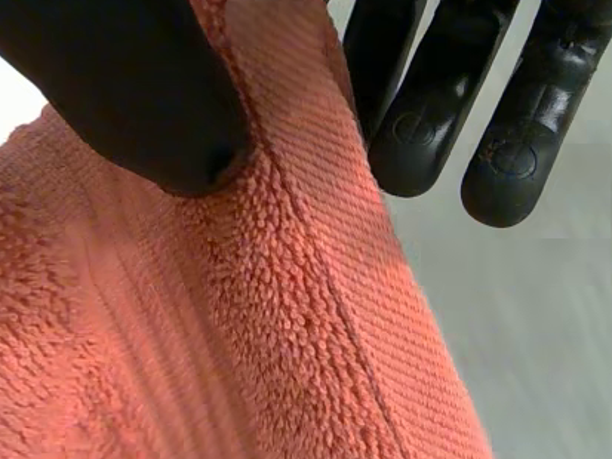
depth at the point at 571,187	56 centimetres
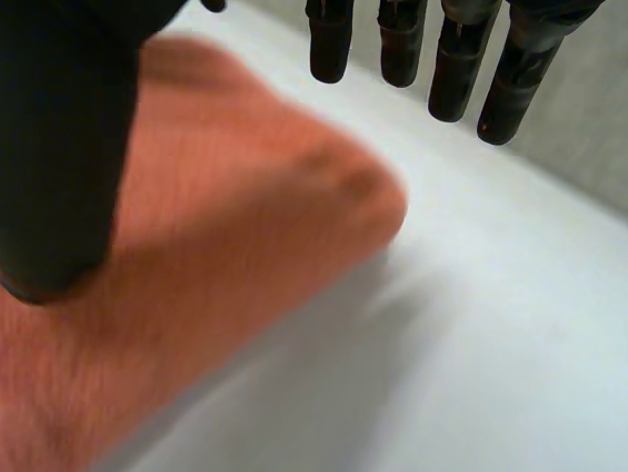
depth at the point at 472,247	31 centimetres
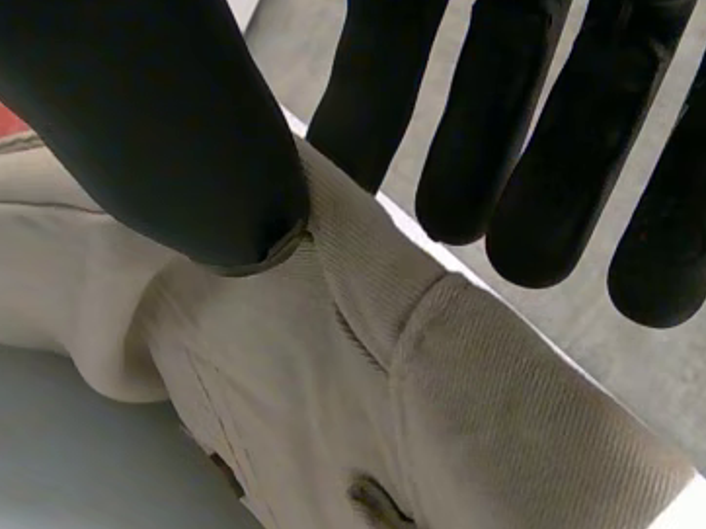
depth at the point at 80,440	33 centimetres
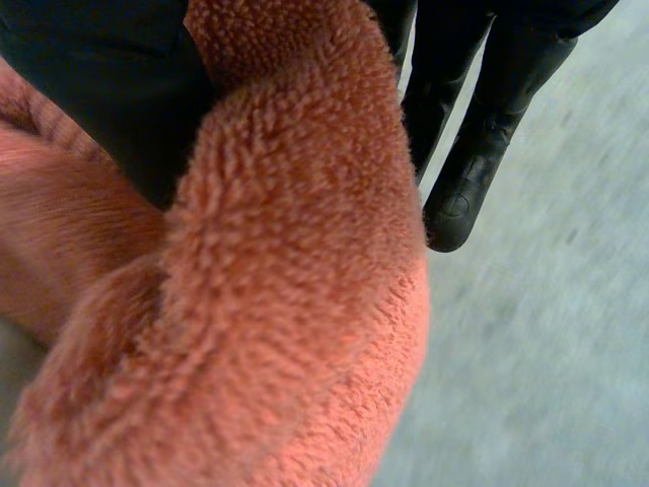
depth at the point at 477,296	46 centimetres
